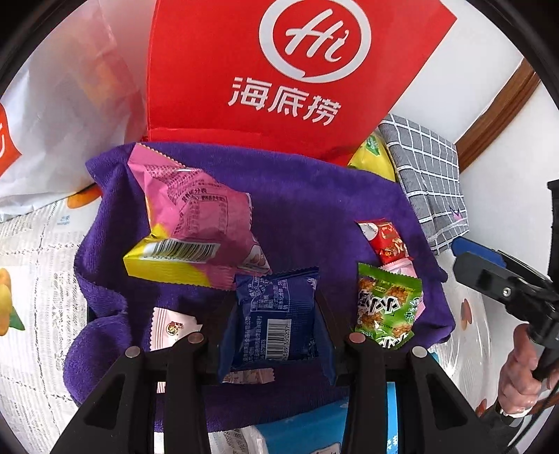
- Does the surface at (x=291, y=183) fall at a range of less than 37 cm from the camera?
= yes
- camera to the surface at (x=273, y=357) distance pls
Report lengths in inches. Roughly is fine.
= 4
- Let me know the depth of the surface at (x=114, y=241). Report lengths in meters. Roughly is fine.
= 0.11
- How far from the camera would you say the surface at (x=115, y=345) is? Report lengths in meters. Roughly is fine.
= 0.09
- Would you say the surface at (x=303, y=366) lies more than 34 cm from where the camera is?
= no
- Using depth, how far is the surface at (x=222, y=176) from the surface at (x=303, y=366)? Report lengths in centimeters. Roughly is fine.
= 17
